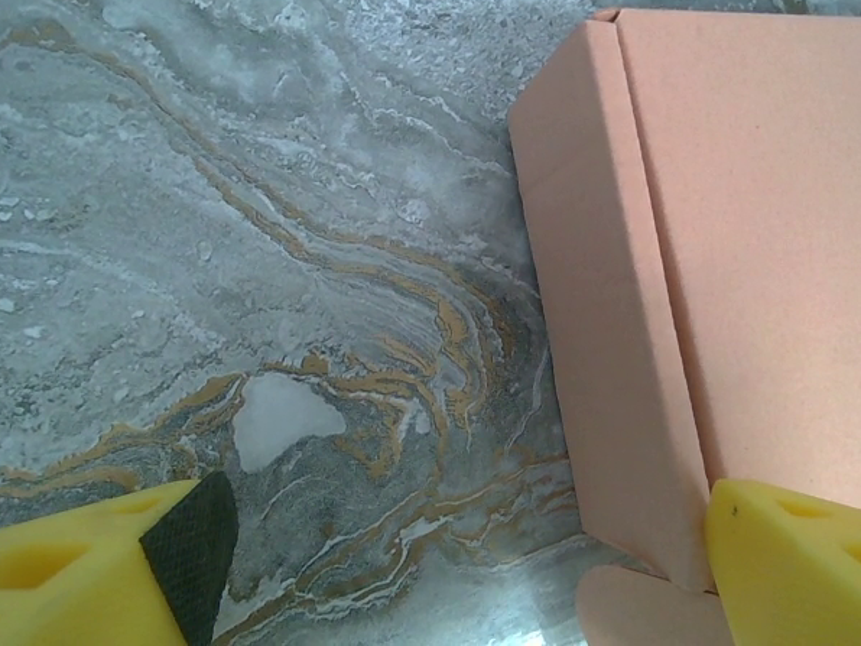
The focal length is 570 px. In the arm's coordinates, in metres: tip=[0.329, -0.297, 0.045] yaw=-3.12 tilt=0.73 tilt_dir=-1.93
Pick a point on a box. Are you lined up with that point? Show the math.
Box: at (714, 161)
Spot straight below the gripper: (421, 493)
Error right in the picture: about 0.043 m
Error up in the picture: about 0.061 m
Picture right, in the arm's axes = (cos(yaw), sin(yaw)) = (cos(-3.12), sin(-3.12)) = (-1.000, -0.022)
Picture up, in the arm's axes = (-sin(yaw), cos(yaw)) = (0.022, -1.000)
Move = error right * picture right + error up * picture up = 0.043 * (-1.000, -0.022) + 0.061 * (0.022, -1.000) = (-0.042, -0.062) m
Goal = tip + move = (0.329, -0.297) + (-0.042, -0.062) = (0.287, -0.359) m
Distance to move = sqrt((-0.042)^2 + (-0.062)^2) = 0.075 m
Lined up (within 0.02 m)? 0.075 >= 0.02, so no
